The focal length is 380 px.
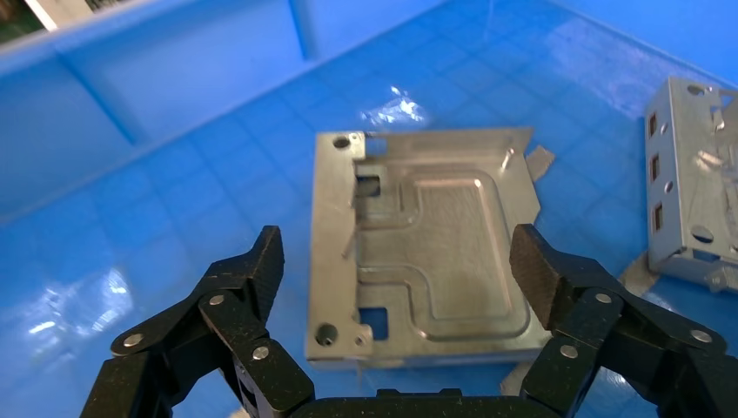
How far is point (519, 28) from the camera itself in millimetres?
435

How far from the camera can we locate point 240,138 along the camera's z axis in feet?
1.204

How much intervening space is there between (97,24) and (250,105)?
141mm

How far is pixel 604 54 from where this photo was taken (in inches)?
15.62

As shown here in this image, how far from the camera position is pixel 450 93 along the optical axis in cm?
37.8

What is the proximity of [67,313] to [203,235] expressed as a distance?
107 mm

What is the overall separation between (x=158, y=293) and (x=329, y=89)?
0.826ft

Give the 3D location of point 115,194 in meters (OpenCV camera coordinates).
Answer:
(-0.230, -0.017, 0.340)

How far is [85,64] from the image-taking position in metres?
0.291

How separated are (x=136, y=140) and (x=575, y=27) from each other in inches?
18.98

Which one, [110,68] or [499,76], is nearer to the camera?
[110,68]

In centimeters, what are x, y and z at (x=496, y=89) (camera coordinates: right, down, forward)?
(12.6, -12.4, 37.7)

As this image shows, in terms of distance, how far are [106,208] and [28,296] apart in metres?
0.086

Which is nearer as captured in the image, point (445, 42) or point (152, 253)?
point (152, 253)

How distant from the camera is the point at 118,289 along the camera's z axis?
0.281 m

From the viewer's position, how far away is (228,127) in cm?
37.9

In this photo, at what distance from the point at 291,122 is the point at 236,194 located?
0.096m

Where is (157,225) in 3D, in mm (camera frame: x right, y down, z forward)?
(-176, 10, 313)

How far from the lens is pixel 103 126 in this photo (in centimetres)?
32.9

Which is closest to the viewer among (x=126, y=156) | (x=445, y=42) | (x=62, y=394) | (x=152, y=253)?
(x=62, y=394)

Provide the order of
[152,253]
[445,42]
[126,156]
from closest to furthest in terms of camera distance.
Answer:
[152,253] < [126,156] < [445,42]

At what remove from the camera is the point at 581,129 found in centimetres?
33.6

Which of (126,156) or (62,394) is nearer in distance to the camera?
(62,394)
